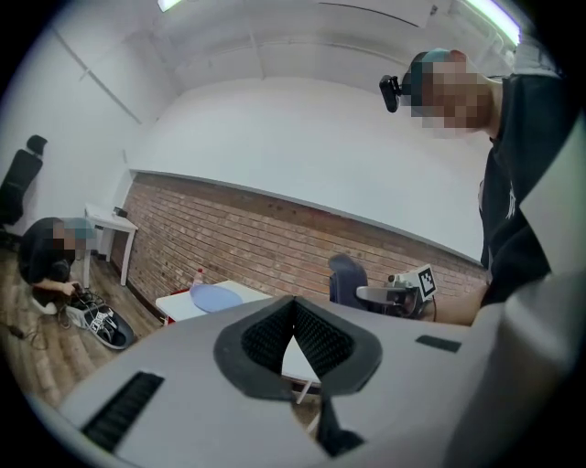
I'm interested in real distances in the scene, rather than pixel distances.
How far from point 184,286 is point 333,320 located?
4.442ft

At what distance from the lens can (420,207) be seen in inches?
31.83

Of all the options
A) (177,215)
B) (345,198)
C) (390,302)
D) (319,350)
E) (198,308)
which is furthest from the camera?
(177,215)

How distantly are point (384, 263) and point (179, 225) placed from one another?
5.729ft

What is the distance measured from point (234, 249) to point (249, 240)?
5.15 inches

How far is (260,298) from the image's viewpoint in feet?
2.661

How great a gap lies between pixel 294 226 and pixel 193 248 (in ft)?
2.820

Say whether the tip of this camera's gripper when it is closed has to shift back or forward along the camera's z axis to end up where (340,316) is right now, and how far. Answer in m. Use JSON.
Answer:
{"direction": "back", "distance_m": 0.038}

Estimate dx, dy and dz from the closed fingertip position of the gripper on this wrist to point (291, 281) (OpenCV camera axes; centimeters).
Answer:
(-1.6, 29.1, 80.0)

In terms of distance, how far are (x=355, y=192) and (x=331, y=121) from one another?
28.91 inches

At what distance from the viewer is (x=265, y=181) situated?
0.915 metres

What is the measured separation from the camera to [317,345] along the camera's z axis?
75 millimetres

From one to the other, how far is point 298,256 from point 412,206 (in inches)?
36.22

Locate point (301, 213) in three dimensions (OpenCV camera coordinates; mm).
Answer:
(65, -129, 1001)

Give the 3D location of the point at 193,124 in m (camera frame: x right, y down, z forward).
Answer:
(-1.133, -1.219, 1.138)

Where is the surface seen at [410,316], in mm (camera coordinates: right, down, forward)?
(224, 164, 189)

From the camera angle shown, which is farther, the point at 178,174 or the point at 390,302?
the point at 178,174

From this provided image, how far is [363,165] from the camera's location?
0.899 m

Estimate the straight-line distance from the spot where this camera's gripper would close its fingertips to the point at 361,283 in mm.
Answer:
185

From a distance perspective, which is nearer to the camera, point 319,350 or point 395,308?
point 319,350

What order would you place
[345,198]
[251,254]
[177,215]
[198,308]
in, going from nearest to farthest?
[198,308] → [345,198] → [251,254] → [177,215]

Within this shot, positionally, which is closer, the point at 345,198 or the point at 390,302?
the point at 390,302

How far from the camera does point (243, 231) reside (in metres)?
1.003

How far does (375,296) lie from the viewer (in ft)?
0.701

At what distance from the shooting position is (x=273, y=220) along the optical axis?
1005 millimetres

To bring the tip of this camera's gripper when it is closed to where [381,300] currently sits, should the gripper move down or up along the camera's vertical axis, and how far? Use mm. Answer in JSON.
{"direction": "down", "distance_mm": 72}

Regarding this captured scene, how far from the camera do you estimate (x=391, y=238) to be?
3.010ft
